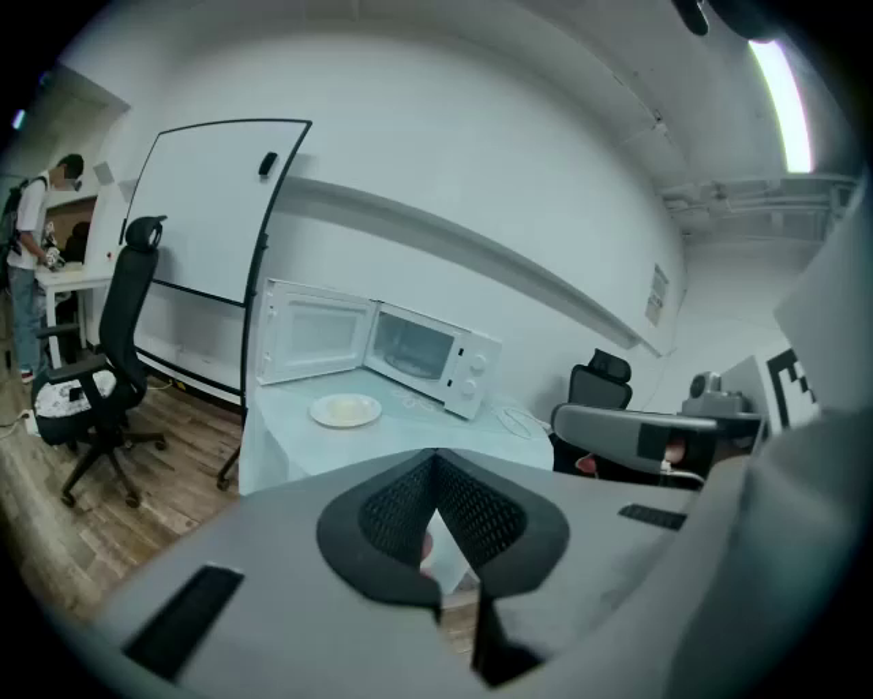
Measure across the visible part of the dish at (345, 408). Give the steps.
Real span ≈ 16.7 cm
Opposite edges: (308, 410), (381, 410)
Apparent span = 381 − 308 = 73 px
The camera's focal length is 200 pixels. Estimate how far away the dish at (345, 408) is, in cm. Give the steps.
Distance = focal length × real span / apparent span = 200 × 16.7 / 73 = 45.8 cm
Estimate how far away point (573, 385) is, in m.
1.224
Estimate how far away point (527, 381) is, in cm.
141.8
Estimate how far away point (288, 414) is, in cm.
37.1
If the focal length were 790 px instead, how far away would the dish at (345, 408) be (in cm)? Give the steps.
Distance = focal length × real span / apparent span = 790 × 16.7 / 73 = 180.7 cm
